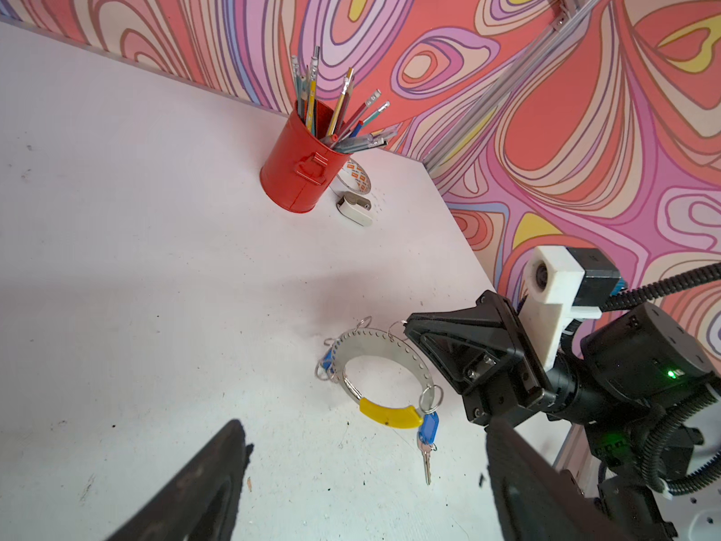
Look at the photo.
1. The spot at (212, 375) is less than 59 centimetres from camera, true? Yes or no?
Yes
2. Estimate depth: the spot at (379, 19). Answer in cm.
52.8 centimetres
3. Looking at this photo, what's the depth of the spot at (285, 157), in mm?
392 millimetres
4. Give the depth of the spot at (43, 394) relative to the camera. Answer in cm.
21.2 centimetres
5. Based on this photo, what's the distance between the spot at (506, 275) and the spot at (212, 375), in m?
0.742 metres
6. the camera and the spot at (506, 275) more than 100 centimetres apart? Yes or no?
No
